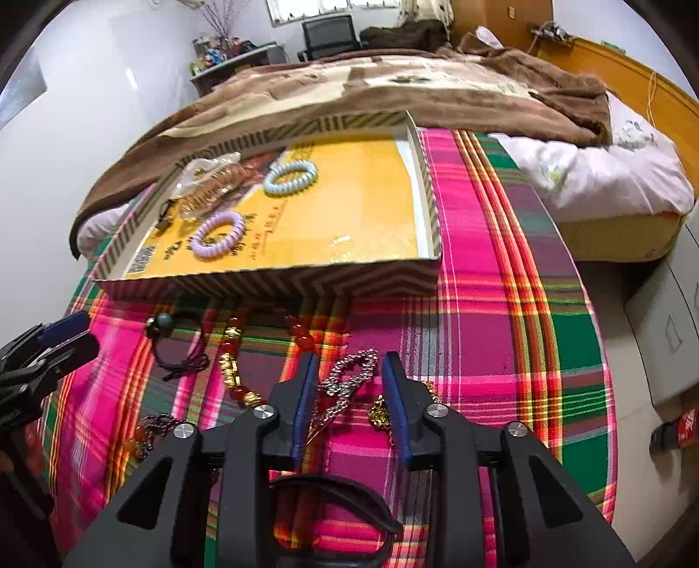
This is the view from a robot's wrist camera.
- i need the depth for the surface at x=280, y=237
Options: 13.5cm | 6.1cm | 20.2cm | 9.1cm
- 20.2cm
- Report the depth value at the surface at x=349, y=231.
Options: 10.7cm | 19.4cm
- 19.4cm
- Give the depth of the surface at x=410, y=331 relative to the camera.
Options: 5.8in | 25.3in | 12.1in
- 5.8in
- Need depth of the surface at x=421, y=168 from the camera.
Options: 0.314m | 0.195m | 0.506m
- 0.195m
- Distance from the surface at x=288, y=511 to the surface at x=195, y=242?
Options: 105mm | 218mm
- 218mm
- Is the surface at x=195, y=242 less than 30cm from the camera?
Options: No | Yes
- Yes
